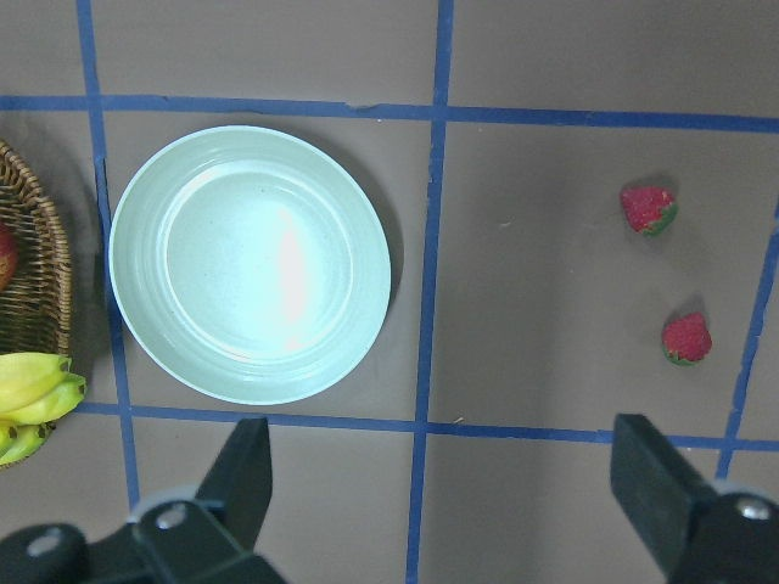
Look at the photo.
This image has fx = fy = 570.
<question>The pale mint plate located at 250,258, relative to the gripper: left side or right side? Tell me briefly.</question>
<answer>Going by the photo, left.</answer>
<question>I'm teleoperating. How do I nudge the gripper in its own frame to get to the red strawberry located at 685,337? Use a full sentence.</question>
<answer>Move the gripper 180 millimeters right, 42 millimeters down and 233 millimeters forward.</answer>
